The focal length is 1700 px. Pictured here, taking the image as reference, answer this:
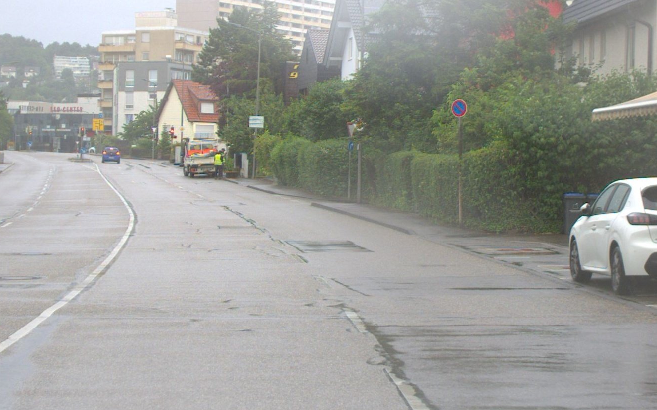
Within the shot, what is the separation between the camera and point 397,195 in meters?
57.9

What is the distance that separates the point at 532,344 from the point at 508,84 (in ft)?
106

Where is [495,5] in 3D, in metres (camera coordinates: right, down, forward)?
(5.45, -6.50, 55.87)

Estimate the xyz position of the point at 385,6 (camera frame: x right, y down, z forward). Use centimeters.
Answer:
(203, -699, 6047)

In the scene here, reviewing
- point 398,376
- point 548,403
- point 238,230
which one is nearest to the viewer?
point 548,403

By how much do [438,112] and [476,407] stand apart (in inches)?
1768

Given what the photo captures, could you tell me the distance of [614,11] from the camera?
46.4m

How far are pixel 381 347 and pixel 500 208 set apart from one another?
24.5 metres

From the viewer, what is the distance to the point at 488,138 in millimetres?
43511

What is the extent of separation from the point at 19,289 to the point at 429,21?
37186 mm

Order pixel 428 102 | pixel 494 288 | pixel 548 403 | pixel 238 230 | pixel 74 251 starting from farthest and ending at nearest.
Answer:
pixel 428 102 → pixel 238 230 → pixel 74 251 → pixel 494 288 → pixel 548 403

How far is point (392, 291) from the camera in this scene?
2099 centimetres

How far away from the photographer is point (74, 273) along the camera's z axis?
24771 mm

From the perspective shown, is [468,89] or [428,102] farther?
[428,102]

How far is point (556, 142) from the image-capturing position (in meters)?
38.2

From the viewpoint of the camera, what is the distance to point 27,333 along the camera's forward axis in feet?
51.6

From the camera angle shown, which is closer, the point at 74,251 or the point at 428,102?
the point at 74,251

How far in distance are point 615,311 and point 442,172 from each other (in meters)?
28.0

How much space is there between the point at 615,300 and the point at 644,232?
117 cm

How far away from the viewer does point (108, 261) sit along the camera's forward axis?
1074 inches

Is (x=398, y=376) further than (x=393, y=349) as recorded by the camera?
No

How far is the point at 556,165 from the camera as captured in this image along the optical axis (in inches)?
1510

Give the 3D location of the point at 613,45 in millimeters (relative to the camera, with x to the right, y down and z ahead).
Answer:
(8172, -4534, 49089)
